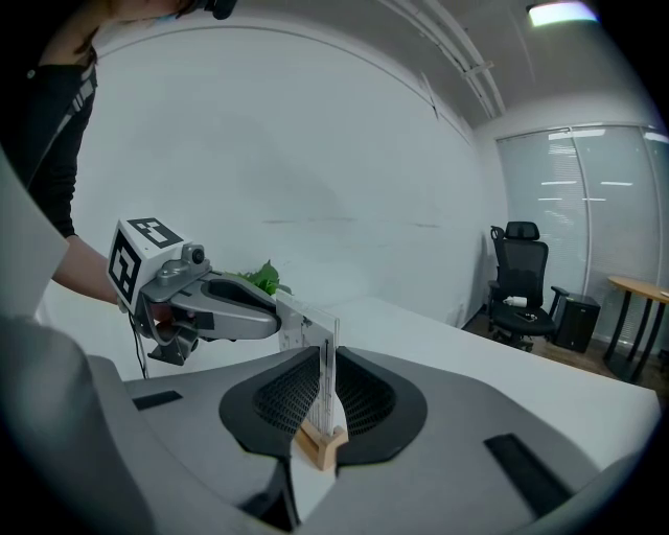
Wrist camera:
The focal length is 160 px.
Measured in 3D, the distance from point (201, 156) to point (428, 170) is 43.9 inches.
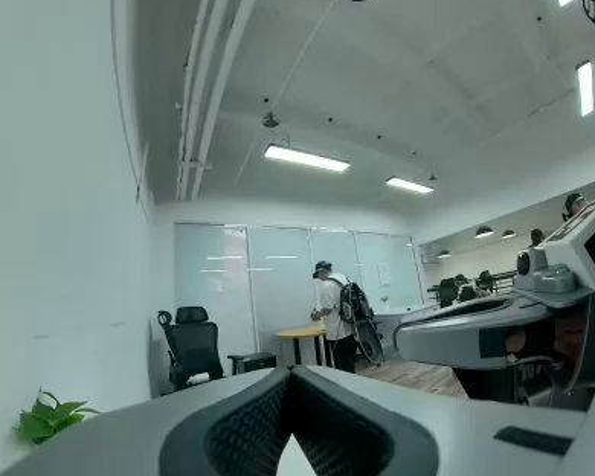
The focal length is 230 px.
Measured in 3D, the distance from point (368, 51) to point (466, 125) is 98.1 inches.
